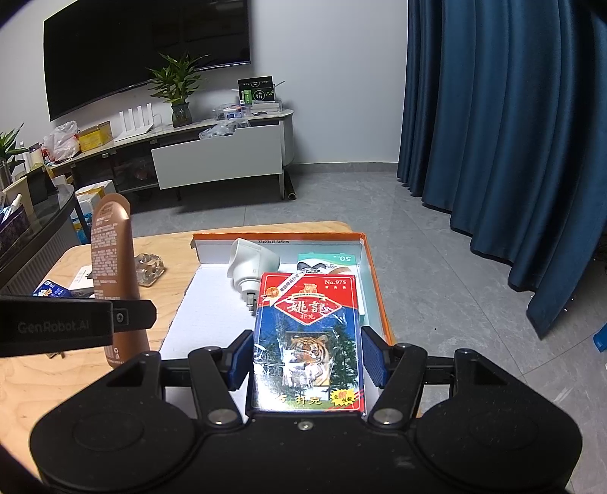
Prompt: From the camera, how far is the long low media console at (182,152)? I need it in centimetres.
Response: 111.4

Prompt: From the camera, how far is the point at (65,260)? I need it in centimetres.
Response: 41.5

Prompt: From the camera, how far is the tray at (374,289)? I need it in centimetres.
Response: 27.8

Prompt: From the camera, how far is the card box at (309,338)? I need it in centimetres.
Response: 13.6

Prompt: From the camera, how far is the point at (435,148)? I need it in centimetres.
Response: 121.1

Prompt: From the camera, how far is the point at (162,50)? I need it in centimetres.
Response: 107.1

